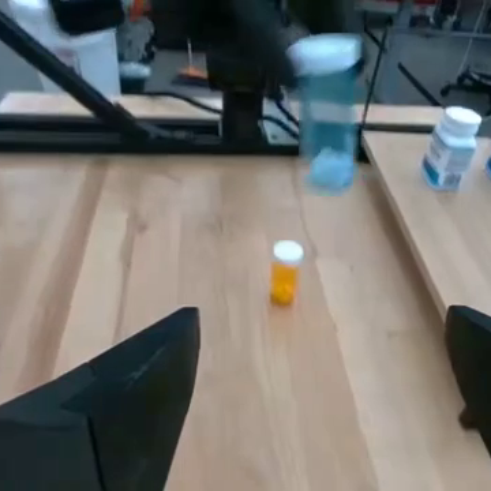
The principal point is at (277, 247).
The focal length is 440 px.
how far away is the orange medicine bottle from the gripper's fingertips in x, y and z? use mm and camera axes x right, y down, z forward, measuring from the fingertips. (-3, -19, 277)
